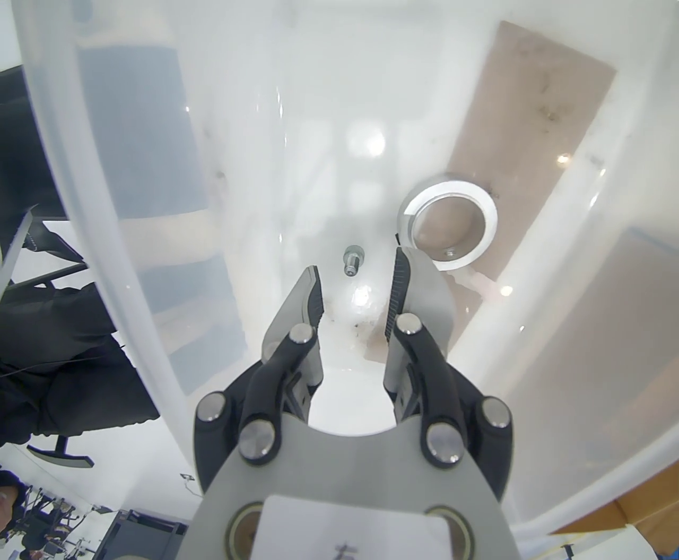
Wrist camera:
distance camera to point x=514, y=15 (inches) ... 3.8
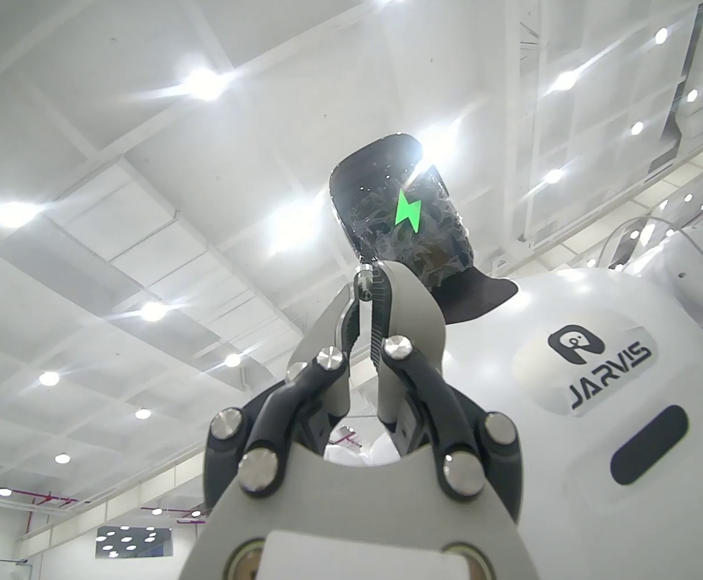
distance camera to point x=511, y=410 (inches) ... 7.8
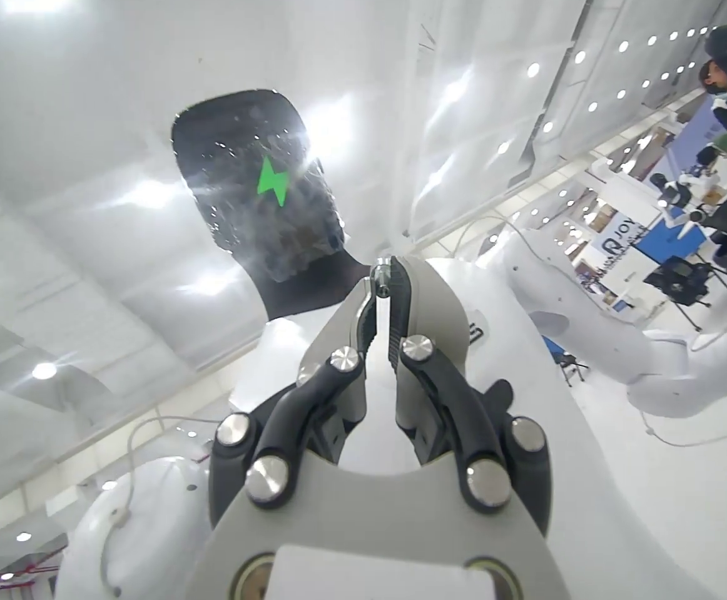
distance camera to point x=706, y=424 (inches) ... 68.8
